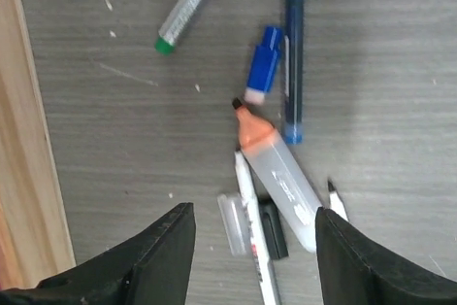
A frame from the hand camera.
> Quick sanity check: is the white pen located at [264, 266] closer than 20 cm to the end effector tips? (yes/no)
Yes.
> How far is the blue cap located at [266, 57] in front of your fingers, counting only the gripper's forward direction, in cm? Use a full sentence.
Ignoring sideways offset, the blue cap located at [266, 57] is ahead of the fingertips along the gripper's axis by 8.7 cm.
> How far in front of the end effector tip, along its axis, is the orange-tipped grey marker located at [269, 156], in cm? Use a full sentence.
For the fingertips to be even with the orange-tipped grey marker located at [269, 156], the arm must advance 5.9 cm.
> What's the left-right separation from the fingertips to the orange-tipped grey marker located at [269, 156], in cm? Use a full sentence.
Compared with the fingertips, the orange-tipped grey marker located at [269, 156] sits off to the side by 0.8 cm to the right.
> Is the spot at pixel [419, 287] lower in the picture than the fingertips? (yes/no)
Yes.
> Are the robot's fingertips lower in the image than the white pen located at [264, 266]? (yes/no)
No.
